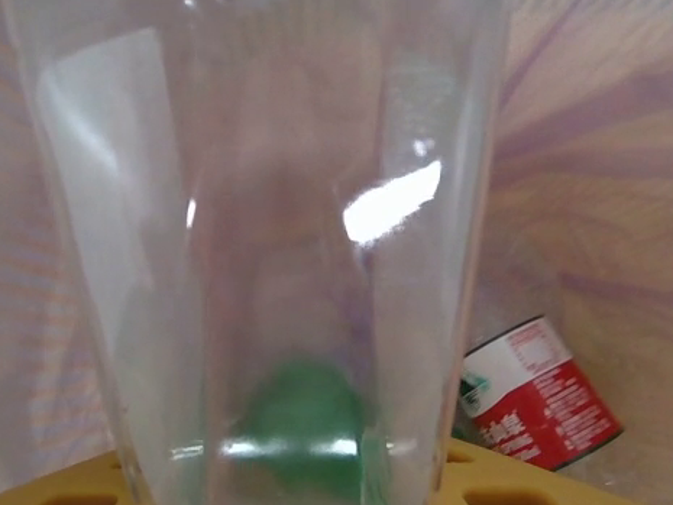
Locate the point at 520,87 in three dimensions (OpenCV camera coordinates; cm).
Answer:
(7.1, -6.4, 22.7)

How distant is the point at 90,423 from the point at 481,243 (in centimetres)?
27.3

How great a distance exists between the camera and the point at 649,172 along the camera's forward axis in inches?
9.34

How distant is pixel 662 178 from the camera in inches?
9.22

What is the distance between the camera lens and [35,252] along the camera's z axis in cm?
36.6

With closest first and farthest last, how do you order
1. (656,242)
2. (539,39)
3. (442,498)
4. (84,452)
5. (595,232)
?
(442,498) < (539,39) < (656,242) < (595,232) < (84,452)

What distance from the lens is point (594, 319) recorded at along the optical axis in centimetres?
31.9

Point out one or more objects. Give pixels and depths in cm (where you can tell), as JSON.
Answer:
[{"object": "clear bottle", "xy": [275, 239]}, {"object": "red-and-white labelled container", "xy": [536, 391], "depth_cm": 27.9}]

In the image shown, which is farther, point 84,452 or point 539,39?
point 84,452

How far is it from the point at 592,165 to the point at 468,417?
0.14 meters

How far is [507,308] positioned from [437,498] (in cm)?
29.8

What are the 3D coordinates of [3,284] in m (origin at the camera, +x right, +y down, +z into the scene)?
(-0.223, 0.021, 0.358)

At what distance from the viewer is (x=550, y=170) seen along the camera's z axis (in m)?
0.28

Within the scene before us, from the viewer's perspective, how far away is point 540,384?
0.919ft

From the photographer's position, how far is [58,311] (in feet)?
1.20

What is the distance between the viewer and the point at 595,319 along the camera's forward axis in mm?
318

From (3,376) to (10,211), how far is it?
0.11 meters

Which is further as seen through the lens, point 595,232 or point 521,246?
point 521,246
